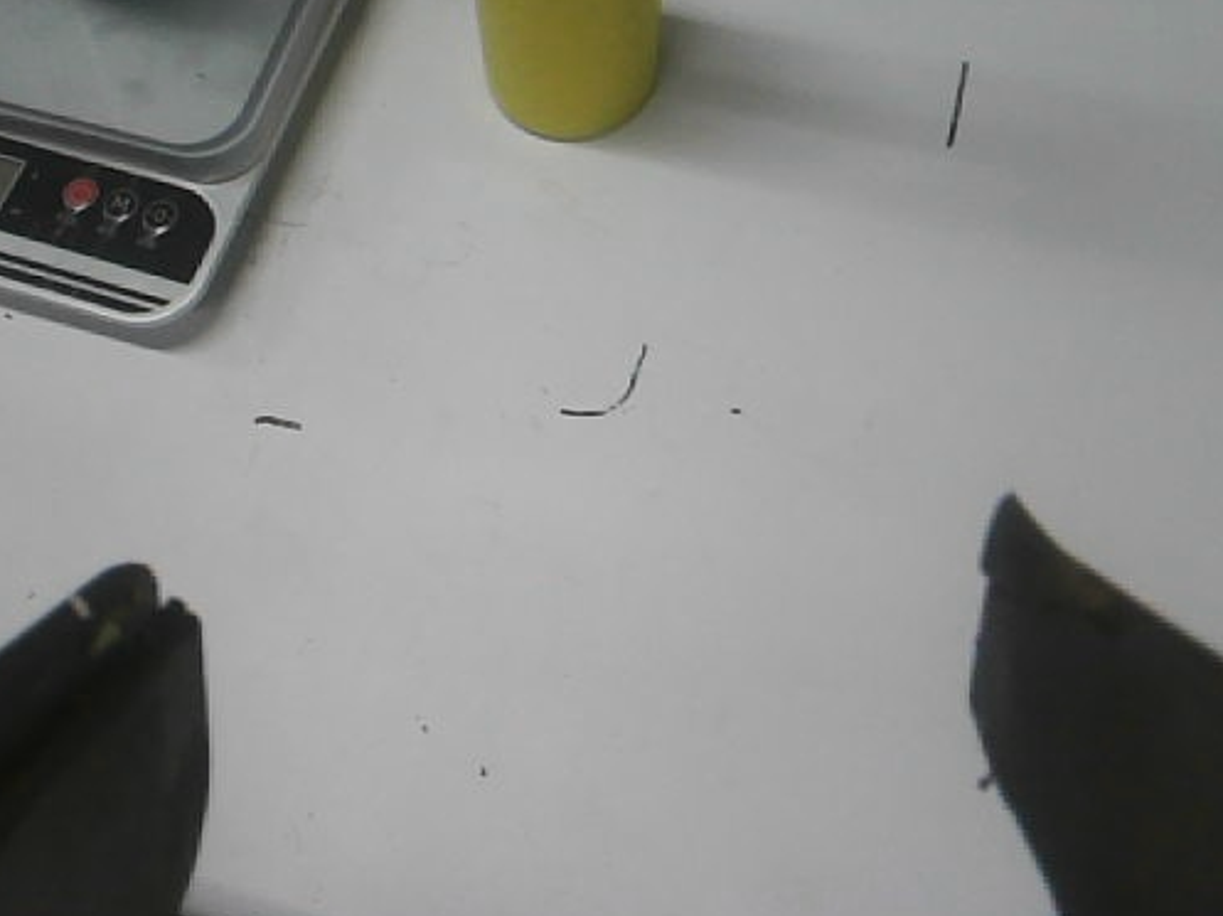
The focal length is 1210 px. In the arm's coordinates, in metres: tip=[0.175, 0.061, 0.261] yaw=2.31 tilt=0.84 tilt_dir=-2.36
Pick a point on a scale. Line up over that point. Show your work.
Scale: pixel (57, 148)
Where the gripper would land: (628, 845)
Gap right in the picture ≈ -0.186 m
Gap up in the picture ≈ 0.219 m
Picture right, in the arm's axes = (cos(yaw), sin(yaw)) = (cos(2.31), sin(2.31)) = (-0.674, 0.739)
Picture up, in the arm's axes = (-sin(yaw), cos(yaw)) = (-0.739, -0.674)
Move = gap right × picture right + gap up × picture up = -0.186 × (-0.674, 0.739) + 0.219 × (-0.739, -0.674) = (-0.036, -0.285) m
Target = tip + move = (0.175, 0.061) + (-0.036, -0.285) = (0.139, -0.224) m
Length of the move = √((-0.036)² + (-0.285)²) = 0.287 m
Already lined up (within 0.02 m)? 0.287 ≥ 0.02, so no
